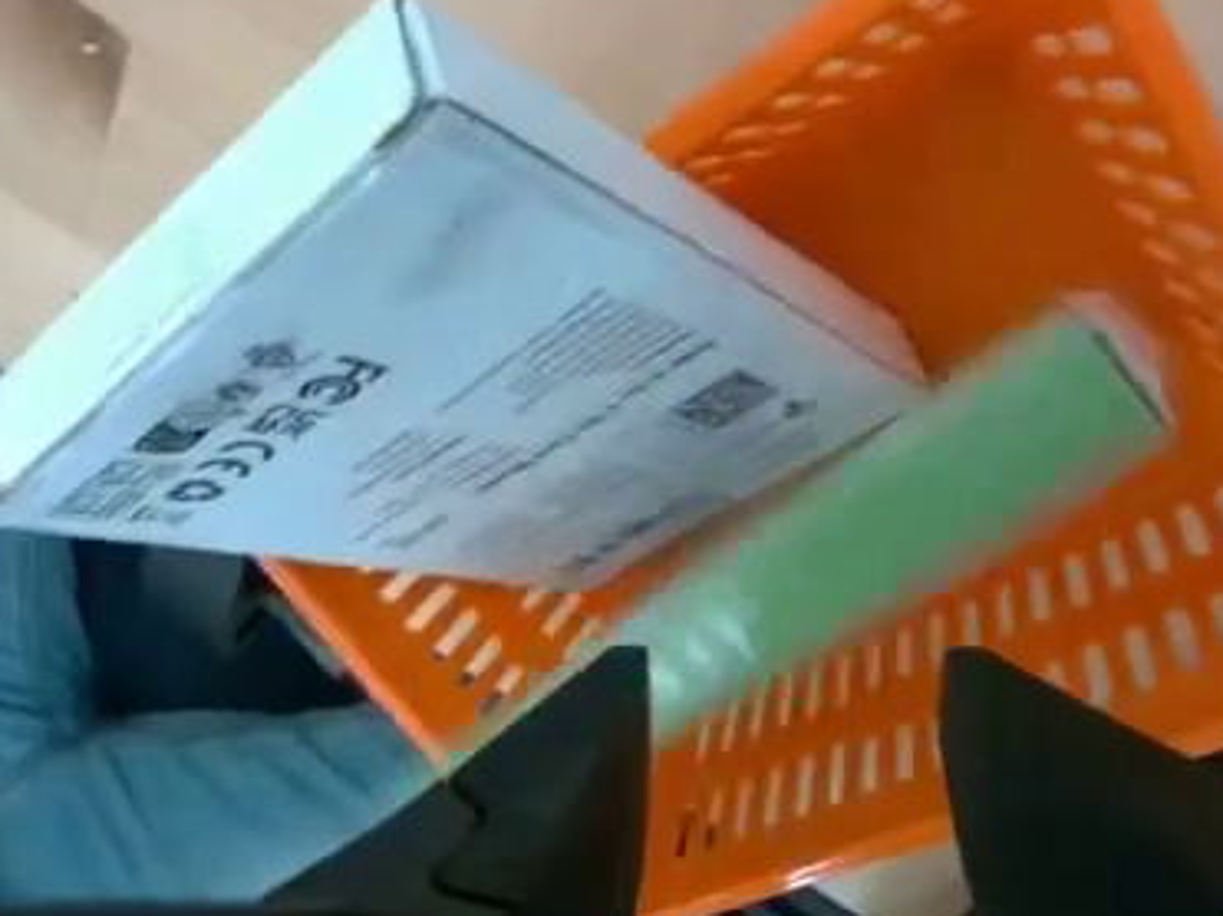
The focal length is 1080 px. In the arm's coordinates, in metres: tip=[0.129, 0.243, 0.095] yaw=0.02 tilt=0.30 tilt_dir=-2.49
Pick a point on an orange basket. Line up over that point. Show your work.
Orange basket: at (1181, 535)
Going straight down, the gripper lands at: (885, 331)
Error right in the image ≈ 0.053 m
Error up in the image ≈ -0.023 m
Image right, in the arm's axes = (cos(yaw), sin(yaw)) = (cos(0.02), sin(0.02)) = (1.000, 0.020)
Image up, in the arm's axes = (-sin(yaw), cos(yaw)) = (-0.020, 1.000)
Move = error right · image right + error up · image up = 0.053 · (1.000, 0.020) + (-0.023) · (-0.020, 1.000) = (0.053, -0.022) m
Target = tip + move = (0.129, 0.243) + (0.053, -0.022) = (0.182, 0.221) m
Length of the move = √(0.053² + (-0.022)²) = 0.057 m
Lined up before the move (within 0.02 m)? 0.057 ≥ 0.02, so no
